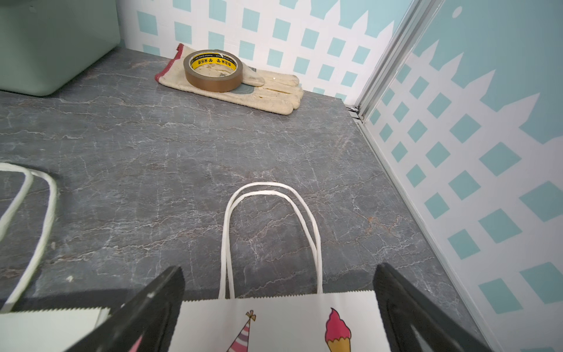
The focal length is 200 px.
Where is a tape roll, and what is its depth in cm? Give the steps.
Pixel: (225, 83)
Edges: (184, 71), (242, 71)
Size in the image = 242 - 184 = 58 px
Real size ≈ 9.4 cm
Depth = focal length * real size / size in the image = 200 * 9.4 / 58 = 32.4 cm
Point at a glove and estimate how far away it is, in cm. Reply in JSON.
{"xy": [268, 91], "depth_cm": 38.3}
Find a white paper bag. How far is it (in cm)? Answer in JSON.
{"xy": [321, 321], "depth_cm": 14.5}
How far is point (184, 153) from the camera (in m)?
0.238
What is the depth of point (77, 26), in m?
0.246
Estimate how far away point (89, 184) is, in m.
0.184
